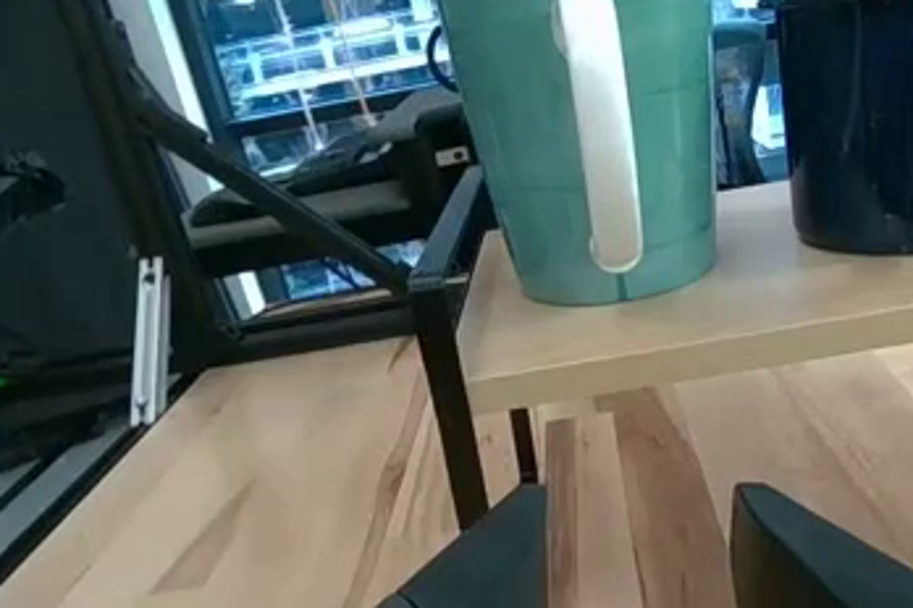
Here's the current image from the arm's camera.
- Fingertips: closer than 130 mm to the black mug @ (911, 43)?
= No
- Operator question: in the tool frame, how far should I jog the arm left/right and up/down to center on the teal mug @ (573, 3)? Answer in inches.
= left by 0.4, then up by 2.7
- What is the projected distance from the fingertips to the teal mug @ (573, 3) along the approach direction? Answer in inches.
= 6.5
